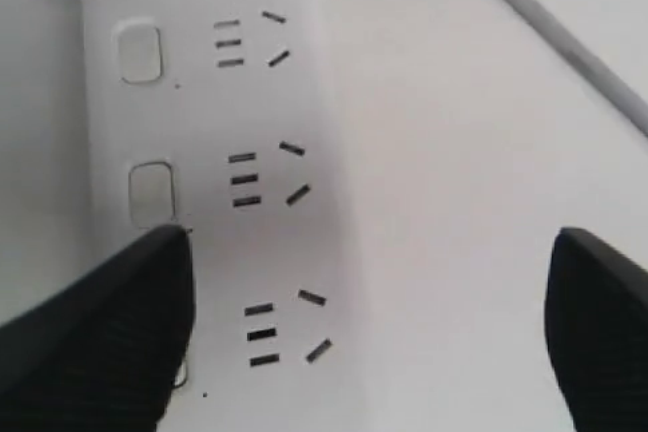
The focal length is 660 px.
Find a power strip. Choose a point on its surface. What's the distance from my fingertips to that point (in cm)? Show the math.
Where the fingertips would meet: at (370, 311), depth ≈ 12.0 cm
Power strip: at (213, 131), depth ≈ 18.9 cm
Ahead = object depth - fingertip depth = 18.9 - 12.0 = 6.9 cm
Right of the fingertips ≈ -4.4 cm
Down from the fingertips ≈ -3.2 cm
Distance = √(ahead² + right² + down²) = √(6.9² + (-4.4)² + (-3.2)²) = 8.8 cm
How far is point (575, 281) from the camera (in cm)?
10.7
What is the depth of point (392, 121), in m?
0.22
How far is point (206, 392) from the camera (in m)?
0.17
